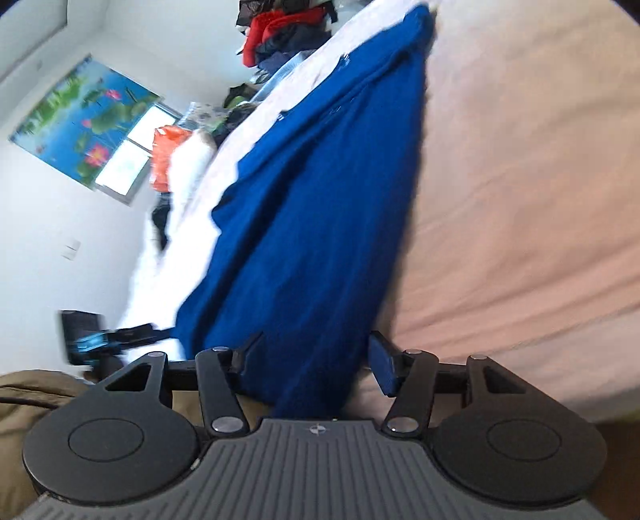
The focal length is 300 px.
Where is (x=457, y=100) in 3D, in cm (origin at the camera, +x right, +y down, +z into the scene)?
(11.6, -14.0, 20.0)

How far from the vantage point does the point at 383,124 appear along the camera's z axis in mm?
254

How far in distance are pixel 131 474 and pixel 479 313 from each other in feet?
0.478

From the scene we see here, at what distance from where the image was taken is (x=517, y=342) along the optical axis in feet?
0.352

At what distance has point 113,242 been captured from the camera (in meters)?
2.104

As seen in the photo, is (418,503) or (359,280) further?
(359,280)

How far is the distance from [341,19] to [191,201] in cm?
162.3

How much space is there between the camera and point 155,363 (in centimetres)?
7.8

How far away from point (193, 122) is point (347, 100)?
2.583 meters

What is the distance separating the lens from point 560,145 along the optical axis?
0.117 m

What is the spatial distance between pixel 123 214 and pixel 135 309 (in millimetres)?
1474

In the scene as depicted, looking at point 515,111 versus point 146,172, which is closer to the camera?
point 515,111

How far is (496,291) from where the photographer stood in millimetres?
126

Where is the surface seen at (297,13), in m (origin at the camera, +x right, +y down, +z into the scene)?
(-0.133, -1.754, 1.485)

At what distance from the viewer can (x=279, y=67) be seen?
166.3 centimetres

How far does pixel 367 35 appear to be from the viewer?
0.481m

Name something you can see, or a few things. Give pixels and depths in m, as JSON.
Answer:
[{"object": "pink bedsheet", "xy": [520, 199], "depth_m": 0.132}]
